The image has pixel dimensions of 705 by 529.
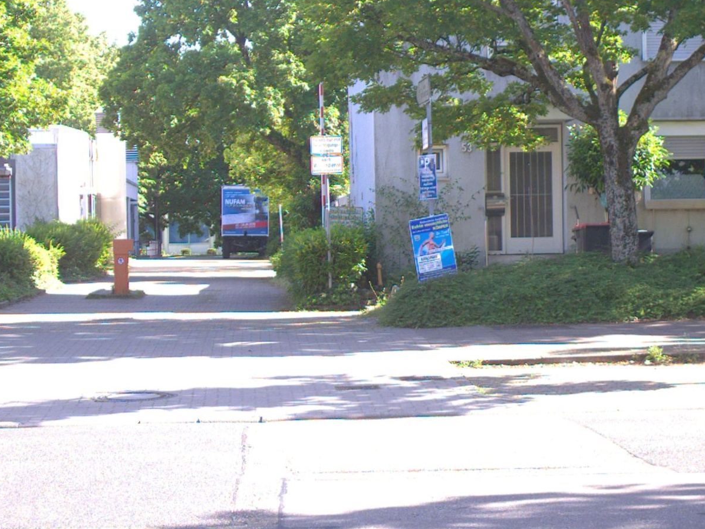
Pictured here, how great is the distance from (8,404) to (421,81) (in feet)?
50.6

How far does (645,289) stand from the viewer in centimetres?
2670

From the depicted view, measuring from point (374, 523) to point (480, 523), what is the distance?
0.53 meters

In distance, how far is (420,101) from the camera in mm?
33072

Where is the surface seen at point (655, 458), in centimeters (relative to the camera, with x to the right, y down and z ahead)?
(196, 125, 1309)

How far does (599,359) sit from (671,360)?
0.76 meters

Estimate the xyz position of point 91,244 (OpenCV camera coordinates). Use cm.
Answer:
(-758, -57, 5839)

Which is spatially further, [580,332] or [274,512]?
[580,332]

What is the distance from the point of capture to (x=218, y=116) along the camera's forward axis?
63.1 m

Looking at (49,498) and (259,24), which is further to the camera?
(259,24)

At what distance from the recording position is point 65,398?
18500 mm

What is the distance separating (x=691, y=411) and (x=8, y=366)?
7.86 meters

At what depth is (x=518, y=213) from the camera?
124 ft

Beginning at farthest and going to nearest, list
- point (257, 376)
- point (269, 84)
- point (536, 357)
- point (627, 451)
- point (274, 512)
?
1. point (269, 84)
2. point (536, 357)
3. point (257, 376)
4. point (627, 451)
5. point (274, 512)

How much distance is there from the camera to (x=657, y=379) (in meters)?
19.7

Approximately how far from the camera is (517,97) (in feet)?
123

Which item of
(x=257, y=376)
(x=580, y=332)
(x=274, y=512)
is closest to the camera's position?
(x=274, y=512)

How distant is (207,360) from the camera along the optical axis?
71.5ft

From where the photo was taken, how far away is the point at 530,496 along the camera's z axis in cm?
1107

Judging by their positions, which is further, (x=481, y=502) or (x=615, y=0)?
(x=615, y=0)

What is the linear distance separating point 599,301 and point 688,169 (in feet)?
51.7

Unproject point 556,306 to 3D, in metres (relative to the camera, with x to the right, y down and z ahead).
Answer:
(2.68, 0.56, 26.54)

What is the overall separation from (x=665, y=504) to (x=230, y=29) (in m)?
48.4
